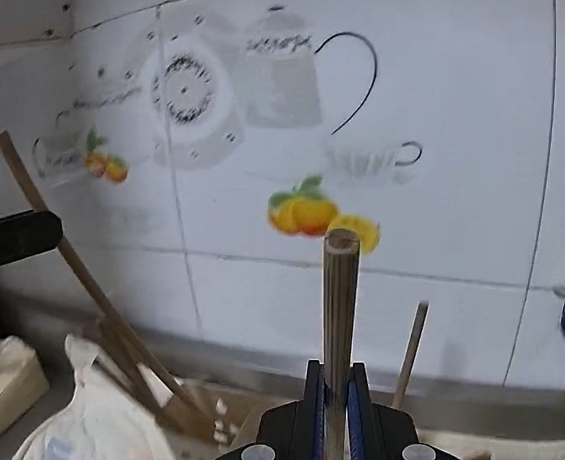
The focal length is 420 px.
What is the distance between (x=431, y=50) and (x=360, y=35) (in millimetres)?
54

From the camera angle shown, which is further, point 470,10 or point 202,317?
point 202,317

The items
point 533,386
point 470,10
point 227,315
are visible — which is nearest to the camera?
point 470,10

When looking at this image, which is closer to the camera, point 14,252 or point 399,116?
point 14,252

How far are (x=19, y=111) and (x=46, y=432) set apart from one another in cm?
40.9

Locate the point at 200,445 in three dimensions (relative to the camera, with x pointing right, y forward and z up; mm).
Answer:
(-67, 289, -162)

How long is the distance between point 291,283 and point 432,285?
0.428ft

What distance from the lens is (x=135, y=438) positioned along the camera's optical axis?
45.0 centimetres

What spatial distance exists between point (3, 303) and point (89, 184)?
13.66 inches

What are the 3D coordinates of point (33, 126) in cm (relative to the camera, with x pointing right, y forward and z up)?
(-31.6, 45.4, 13.5)

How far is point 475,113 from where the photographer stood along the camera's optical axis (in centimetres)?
27.9

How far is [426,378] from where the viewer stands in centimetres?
37.3

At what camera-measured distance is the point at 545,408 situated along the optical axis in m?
0.31

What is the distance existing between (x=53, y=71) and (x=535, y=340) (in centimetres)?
57.6

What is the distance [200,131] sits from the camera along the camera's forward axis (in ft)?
1.22

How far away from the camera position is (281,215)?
14.61 inches

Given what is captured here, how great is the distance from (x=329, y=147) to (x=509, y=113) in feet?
0.47

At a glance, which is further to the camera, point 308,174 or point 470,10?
point 308,174

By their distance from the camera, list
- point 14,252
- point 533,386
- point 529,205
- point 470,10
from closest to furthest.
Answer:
1. point 14,252
2. point 470,10
3. point 529,205
4. point 533,386

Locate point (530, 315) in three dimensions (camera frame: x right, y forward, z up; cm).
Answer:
(21.4, 31.4, -7.1)

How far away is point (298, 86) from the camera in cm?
32.3

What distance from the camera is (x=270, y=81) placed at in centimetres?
33.0

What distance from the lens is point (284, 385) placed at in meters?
0.41
